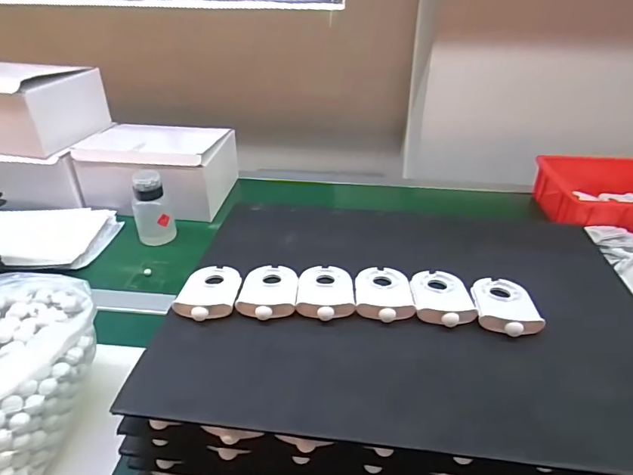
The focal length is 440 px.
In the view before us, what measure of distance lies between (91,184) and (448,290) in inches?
25.97

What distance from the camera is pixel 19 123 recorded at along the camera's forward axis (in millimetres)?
733

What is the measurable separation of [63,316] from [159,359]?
0.134 meters

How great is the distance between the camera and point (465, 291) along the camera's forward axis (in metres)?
0.466

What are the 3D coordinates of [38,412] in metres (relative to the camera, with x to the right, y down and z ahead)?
(-0.244, 0.153, 0.387)

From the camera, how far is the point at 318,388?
1.218ft

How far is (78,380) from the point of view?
43.1 centimetres

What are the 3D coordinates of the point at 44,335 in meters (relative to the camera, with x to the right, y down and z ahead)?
(-0.263, 0.094, 0.426)

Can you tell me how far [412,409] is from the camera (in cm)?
35.3

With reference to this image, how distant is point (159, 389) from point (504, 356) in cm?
30.7

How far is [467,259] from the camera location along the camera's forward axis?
524mm

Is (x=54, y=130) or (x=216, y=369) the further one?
(x=54, y=130)

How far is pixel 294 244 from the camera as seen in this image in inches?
21.64

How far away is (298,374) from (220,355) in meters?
0.075

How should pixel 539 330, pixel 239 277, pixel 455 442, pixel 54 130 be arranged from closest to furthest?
pixel 455 442 → pixel 539 330 → pixel 239 277 → pixel 54 130

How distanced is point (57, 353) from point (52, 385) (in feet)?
0.092

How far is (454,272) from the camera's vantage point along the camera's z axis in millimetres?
494

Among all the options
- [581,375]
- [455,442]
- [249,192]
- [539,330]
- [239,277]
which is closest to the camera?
[455,442]

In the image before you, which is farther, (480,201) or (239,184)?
(239,184)

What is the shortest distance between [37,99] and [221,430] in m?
0.643

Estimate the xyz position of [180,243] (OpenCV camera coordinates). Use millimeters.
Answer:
(-235, 11, 761)

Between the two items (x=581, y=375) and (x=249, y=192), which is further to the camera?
(x=249, y=192)

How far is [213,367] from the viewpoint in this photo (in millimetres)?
391
